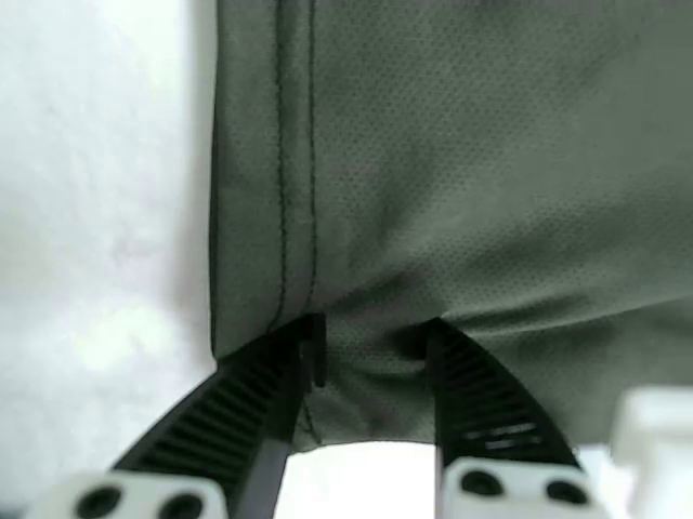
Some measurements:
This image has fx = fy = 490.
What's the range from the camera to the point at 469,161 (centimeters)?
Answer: It's 10.9 cm away.
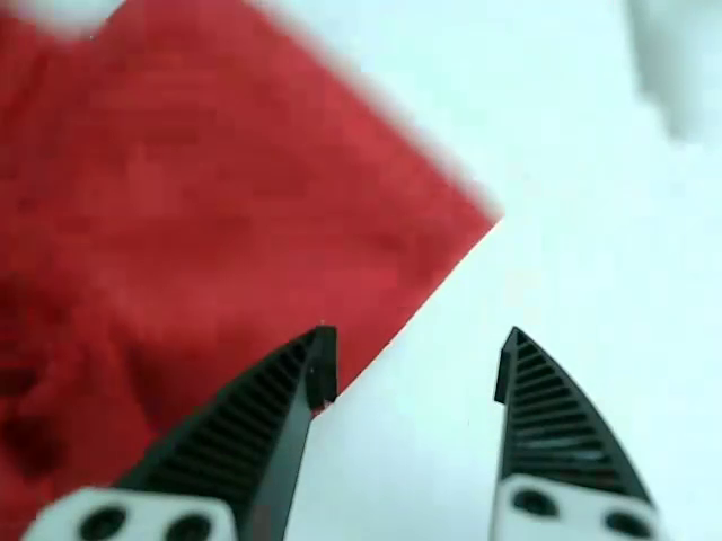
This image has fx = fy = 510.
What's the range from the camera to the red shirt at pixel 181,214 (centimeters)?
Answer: It's 16.3 cm away.
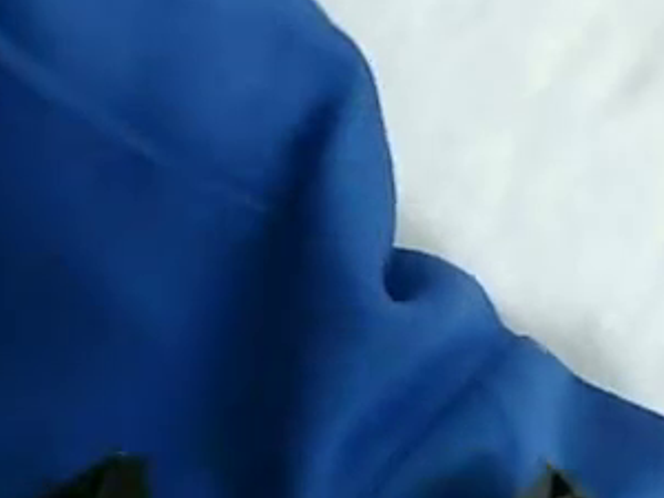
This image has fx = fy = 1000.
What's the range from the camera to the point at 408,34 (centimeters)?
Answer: It's 14.9 cm away.
